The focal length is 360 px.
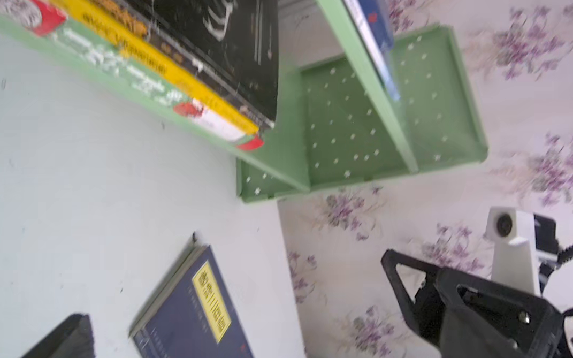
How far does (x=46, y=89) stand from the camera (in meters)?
0.310

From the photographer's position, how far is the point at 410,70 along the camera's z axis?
52.4 centimetres

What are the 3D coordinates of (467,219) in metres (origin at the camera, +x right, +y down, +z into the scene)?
(0.330, 0.064, 0.694)

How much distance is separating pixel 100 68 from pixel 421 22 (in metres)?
0.639

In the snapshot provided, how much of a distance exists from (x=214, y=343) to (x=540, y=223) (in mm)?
381

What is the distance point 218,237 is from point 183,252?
7.7 cm

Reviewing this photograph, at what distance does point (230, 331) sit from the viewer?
0.506m

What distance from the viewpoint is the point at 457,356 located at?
3.83 inches

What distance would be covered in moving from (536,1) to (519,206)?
1.096 feet

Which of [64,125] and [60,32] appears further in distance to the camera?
[64,125]

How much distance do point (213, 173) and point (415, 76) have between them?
0.325 metres

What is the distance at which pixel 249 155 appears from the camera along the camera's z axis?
37.9 centimetres

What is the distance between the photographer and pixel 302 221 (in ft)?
2.646

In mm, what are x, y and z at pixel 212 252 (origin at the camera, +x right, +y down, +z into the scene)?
(-97, 86, 479)

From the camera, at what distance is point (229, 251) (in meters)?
0.546

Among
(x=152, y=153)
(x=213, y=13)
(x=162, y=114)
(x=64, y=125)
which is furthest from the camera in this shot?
(x=152, y=153)

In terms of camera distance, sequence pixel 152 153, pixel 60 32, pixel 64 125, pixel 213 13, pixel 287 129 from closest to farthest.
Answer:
pixel 60 32 < pixel 213 13 < pixel 64 125 < pixel 152 153 < pixel 287 129

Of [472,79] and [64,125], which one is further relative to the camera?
[472,79]

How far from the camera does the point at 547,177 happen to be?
0.641 metres

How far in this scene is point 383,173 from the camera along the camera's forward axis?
0.504 m

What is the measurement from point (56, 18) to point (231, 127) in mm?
156

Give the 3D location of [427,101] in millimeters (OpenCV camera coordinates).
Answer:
(197, -104, 505)
